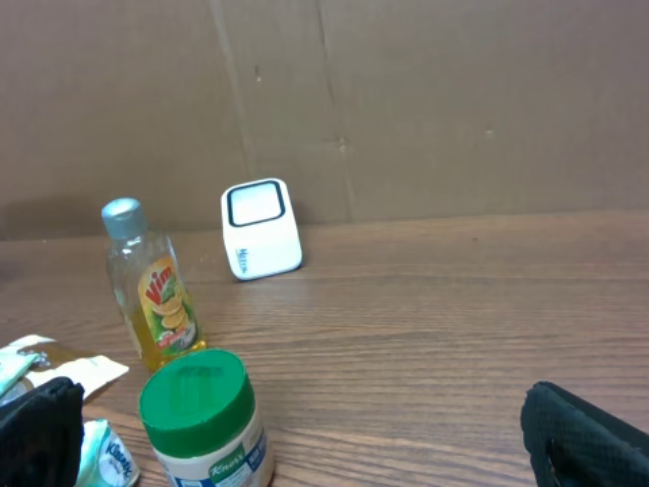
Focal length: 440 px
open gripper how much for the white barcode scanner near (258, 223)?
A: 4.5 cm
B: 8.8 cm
B
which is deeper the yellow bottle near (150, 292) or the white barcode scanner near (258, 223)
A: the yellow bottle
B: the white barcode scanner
B
